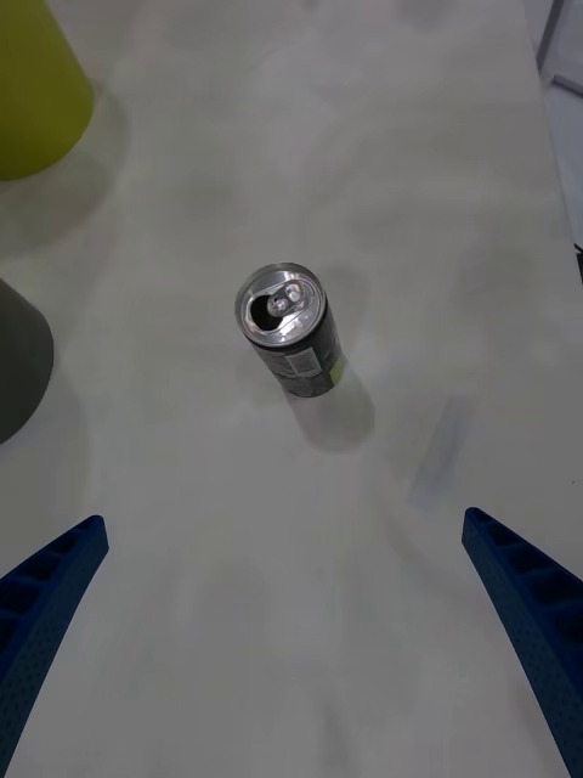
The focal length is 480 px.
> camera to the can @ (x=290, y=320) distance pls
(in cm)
Roughly 26.6 centimetres from the viewpoint.
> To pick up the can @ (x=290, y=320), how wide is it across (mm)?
49 millimetres
